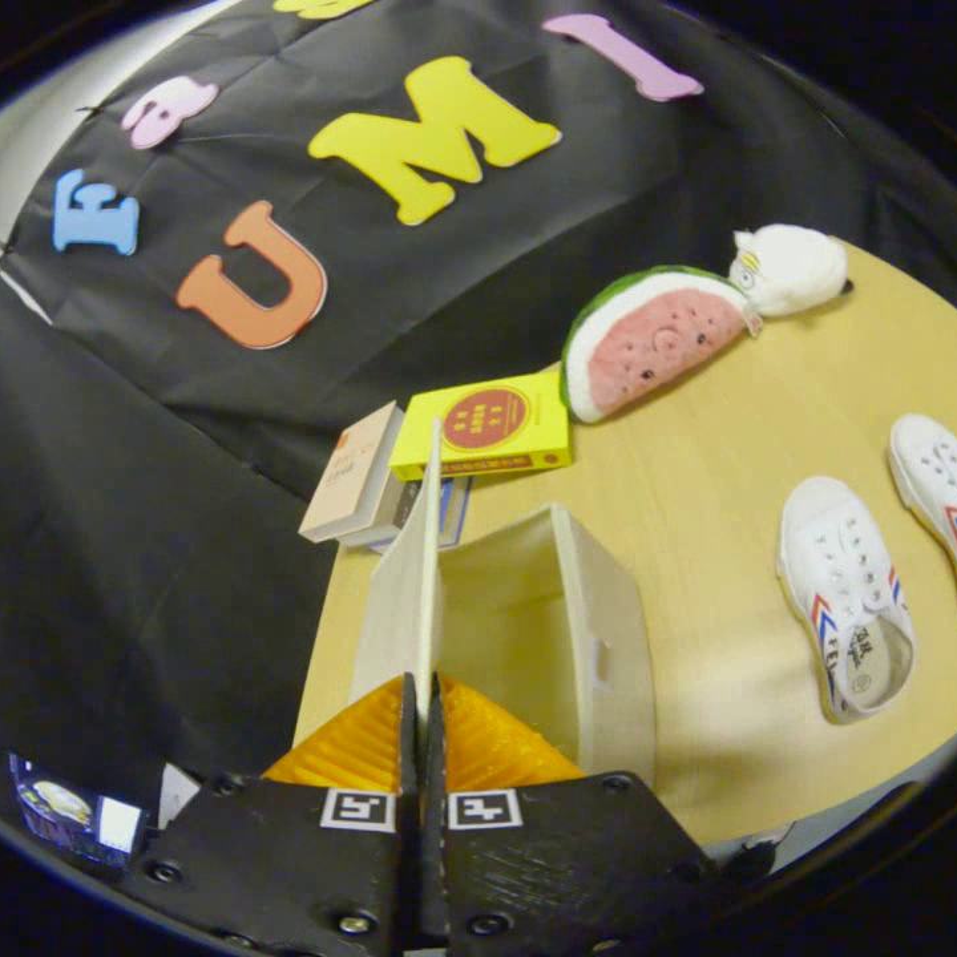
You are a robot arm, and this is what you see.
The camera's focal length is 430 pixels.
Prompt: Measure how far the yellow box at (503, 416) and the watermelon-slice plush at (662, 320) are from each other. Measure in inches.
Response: around 11.1in

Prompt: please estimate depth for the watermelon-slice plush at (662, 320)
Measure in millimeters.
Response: around 451mm

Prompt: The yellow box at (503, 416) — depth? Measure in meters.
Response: around 0.619m

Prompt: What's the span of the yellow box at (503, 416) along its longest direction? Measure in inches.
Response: around 10.7in

